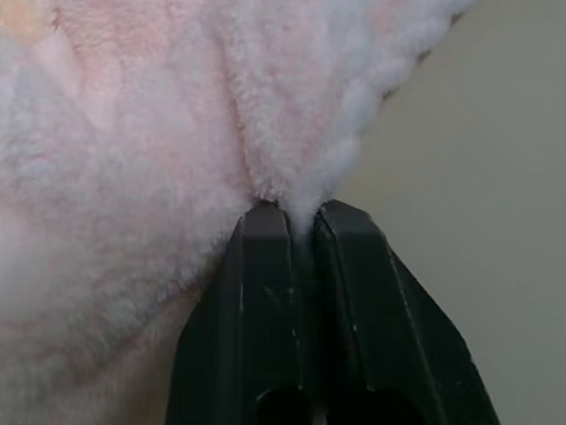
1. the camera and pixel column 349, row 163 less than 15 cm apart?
Yep.
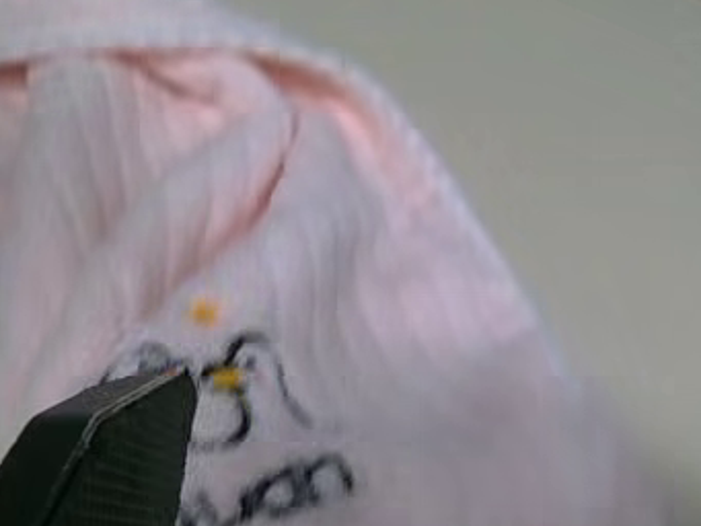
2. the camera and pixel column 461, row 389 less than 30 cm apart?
Yep.
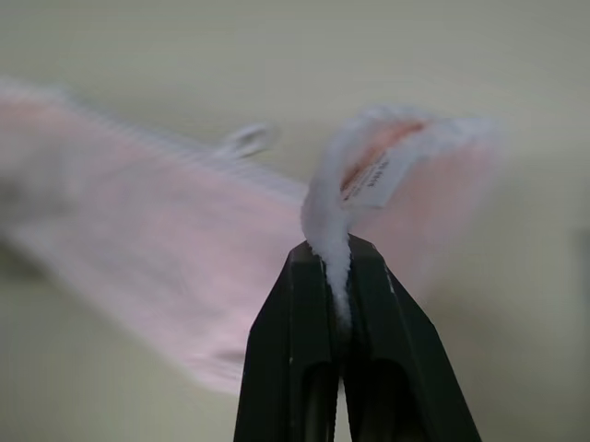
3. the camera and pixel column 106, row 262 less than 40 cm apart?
Yep.
